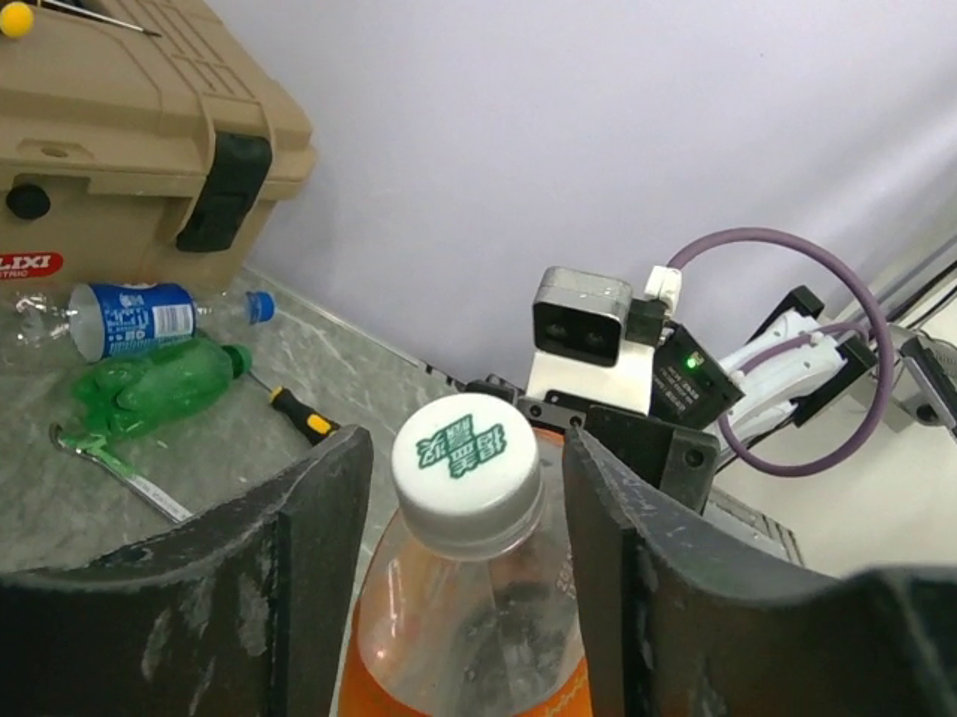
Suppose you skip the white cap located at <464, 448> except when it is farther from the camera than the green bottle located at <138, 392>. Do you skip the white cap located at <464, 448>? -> yes
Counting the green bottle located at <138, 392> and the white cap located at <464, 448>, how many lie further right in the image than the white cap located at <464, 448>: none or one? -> none
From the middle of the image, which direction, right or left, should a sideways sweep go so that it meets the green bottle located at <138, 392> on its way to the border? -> left
